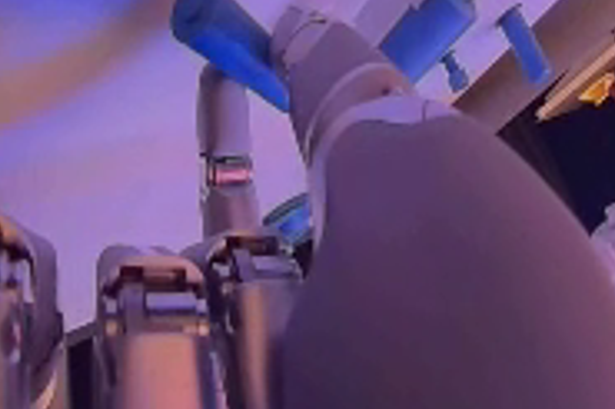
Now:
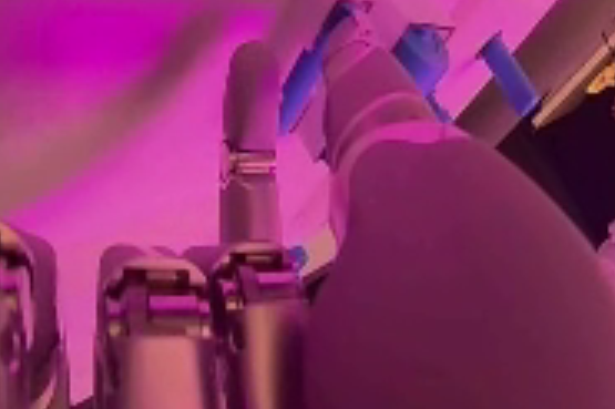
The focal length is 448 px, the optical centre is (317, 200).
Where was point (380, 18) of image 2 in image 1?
out of view
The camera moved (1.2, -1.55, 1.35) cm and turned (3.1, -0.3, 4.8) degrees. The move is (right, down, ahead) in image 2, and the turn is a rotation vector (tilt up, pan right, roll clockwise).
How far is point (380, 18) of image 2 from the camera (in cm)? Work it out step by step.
In image 1: out of view, so can't triangulate
Depth by eye ≈ 14.1 cm
